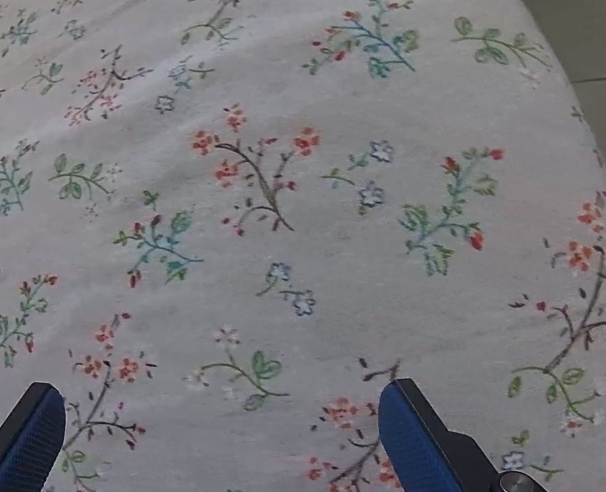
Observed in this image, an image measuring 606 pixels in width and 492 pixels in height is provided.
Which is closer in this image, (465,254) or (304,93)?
(465,254)

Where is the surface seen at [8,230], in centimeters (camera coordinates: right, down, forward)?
(-15.4, -0.9, 22.2)

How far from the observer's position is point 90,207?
211 millimetres

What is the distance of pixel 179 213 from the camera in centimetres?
19.9

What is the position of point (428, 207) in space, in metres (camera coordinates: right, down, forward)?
(0.046, -0.014, 0.174)

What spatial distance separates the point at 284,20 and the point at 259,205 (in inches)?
3.58

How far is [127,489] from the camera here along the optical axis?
0.18 metres

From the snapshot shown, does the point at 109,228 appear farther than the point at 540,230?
Yes

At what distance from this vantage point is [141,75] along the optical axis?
22.6cm

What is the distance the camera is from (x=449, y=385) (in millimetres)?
159

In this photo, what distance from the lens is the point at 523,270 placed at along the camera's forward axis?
0.526 ft

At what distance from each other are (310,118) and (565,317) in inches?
4.89

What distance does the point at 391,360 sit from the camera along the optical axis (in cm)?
16.6

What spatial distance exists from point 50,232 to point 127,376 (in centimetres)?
8.4

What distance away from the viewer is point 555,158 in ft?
0.54

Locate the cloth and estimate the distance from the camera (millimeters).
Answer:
(255, 140), 197 millimeters

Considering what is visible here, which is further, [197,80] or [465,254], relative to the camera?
[197,80]

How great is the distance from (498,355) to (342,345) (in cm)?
5.6
